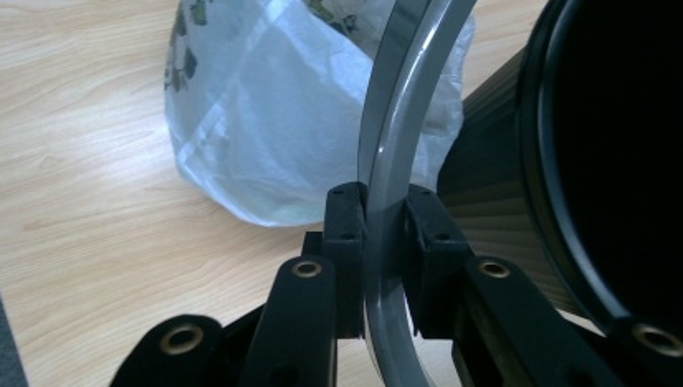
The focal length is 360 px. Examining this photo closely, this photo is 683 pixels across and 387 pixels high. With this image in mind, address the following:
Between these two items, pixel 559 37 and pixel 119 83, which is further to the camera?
pixel 119 83

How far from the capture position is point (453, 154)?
0.268m

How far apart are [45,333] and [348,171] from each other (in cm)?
34.1

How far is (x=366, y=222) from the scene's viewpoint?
3.57 inches

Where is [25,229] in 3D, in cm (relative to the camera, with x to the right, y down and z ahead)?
(-31.7, 3.6, 35.8)

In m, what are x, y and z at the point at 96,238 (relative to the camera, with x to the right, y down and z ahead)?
(-0.252, 0.047, 0.369)

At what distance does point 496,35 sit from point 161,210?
47.2cm

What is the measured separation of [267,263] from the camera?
39.6 centimetres

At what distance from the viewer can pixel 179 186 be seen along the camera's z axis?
1.274 ft

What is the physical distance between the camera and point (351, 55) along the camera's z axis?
221mm

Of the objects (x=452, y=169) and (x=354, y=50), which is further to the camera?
(x=452, y=169)

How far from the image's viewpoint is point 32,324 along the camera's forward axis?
0.351 m

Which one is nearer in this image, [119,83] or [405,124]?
[405,124]

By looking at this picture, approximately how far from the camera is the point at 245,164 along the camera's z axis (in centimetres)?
27.6

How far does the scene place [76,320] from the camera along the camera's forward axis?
35.8 centimetres

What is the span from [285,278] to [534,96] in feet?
0.505

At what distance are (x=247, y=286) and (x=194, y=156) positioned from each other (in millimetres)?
161
